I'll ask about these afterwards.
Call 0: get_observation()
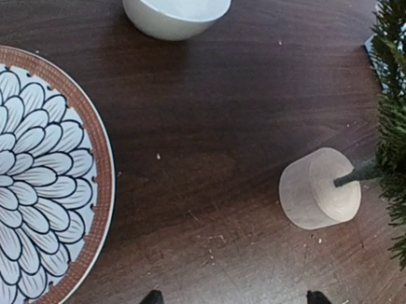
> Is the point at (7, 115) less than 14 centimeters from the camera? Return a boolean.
false
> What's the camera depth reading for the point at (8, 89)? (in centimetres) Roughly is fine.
roughly 22 centimeters
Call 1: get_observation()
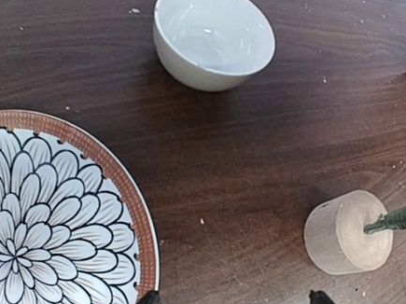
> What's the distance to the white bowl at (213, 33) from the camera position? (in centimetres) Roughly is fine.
roughly 31 centimeters
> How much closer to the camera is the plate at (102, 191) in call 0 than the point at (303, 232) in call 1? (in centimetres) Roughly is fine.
7 centimeters
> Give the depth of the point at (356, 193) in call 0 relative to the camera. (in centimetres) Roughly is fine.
roughly 30 centimeters
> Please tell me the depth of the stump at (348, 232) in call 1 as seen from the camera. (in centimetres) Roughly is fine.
roughly 24 centimeters
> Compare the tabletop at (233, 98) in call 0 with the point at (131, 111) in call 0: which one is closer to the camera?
the point at (131, 111) in call 0
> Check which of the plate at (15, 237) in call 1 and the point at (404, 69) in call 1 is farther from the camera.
the point at (404, 69) in call 1
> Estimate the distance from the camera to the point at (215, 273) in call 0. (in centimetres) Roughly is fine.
roughly 26 centimeters
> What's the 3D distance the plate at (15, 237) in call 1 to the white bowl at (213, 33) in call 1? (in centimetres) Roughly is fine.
roughly 26 centimeters
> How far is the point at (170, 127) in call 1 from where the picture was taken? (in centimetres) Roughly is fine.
roughly 28 centimeters
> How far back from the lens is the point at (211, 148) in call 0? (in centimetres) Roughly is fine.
roughly 30 centimeters
